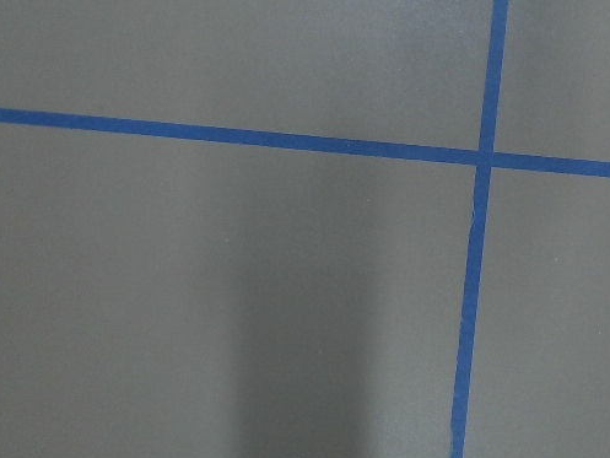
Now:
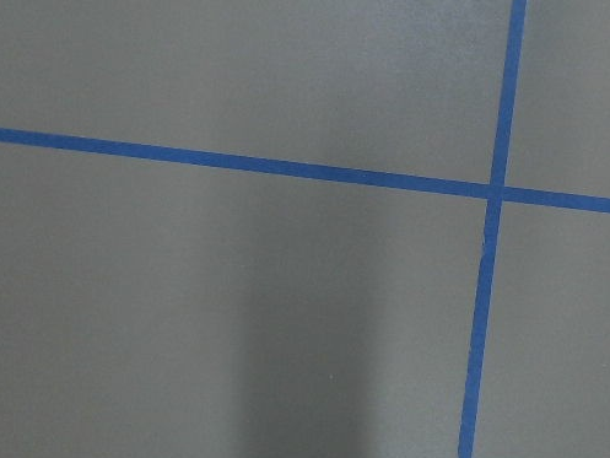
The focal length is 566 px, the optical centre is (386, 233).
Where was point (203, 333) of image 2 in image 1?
[189, 310]
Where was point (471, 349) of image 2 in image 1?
[463, 320]
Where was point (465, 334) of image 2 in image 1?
[456, 305]
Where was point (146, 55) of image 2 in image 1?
[123, 27]
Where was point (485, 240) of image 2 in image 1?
[475, 207]
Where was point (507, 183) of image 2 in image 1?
[496, 149]
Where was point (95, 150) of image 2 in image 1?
[74, 126]
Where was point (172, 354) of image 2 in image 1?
[159, 331]
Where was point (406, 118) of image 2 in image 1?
[391, 84]
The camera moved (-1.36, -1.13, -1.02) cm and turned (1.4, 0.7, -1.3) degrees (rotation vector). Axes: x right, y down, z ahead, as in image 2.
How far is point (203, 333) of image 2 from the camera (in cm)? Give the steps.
Match in image 1: (189, 310)
Lens distortion: small
With the camera's turn undone = (189, 310) rotated by (-1.4, -0.7, 1.3) degrees = (179, 320)
Shift in x = 179 − 203 = -24 px
Pixels from centre = 179 − 386 = -207 px
Depth = (focal length × move right − pixels from centre × move ahead) ÷ shift = (566 × (-1.36) − (-207) × (-1.02)) ÷ (-24) = (-769.76 − 211.14) ÷ (-24) = -980.9 ÷ (-24) = 40.9 cm
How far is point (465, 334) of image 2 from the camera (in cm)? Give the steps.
Match in image 1: (456, 305)
Lens distortion: small
With the camera's turn undone = (456, 305) rotated by (-1.4, -0.7, 1.3) degrees = (447, 320)
Shift in x = 447 − 465 = -18 px
Pixels from centre = 447 − 386 = 61 px
Depth = (focal length × move right − pixels from centre × move ahead) ÷ shift = (566 × (-1.36) − 61 × (-1.02)) ÷ (-18) = (-769.76 − (-62.22)) ÷ (-18) = -707.54 ÷ (-18) = 39.3 cm
